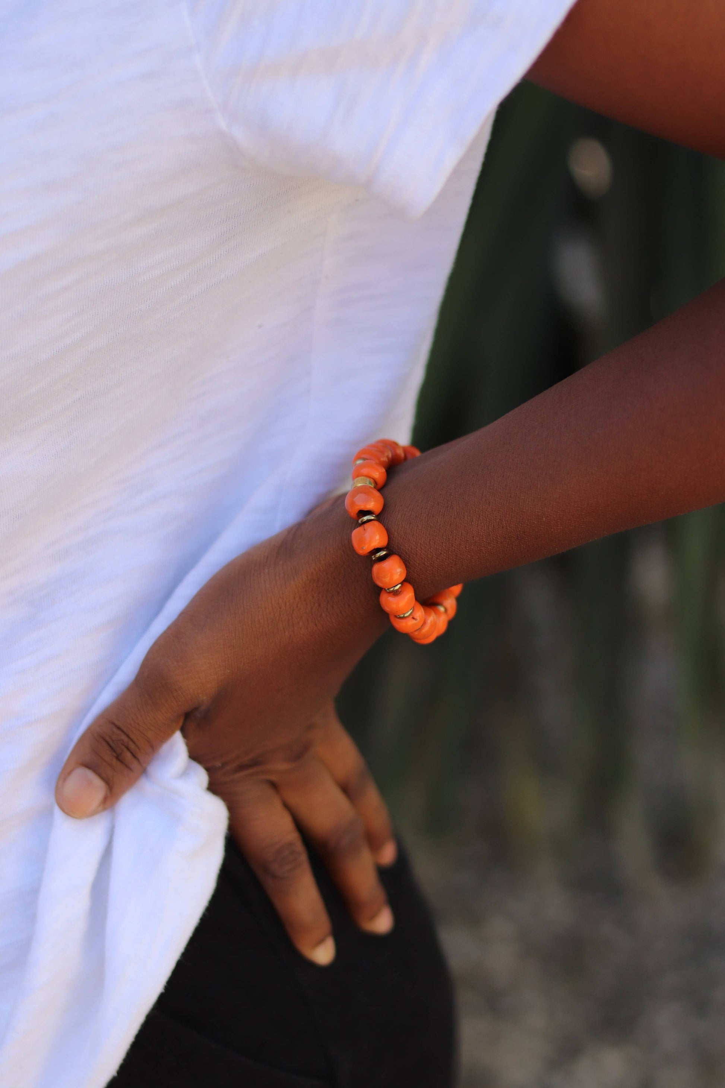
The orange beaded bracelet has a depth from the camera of 46 centimetres.
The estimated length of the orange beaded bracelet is 7 centimetres.
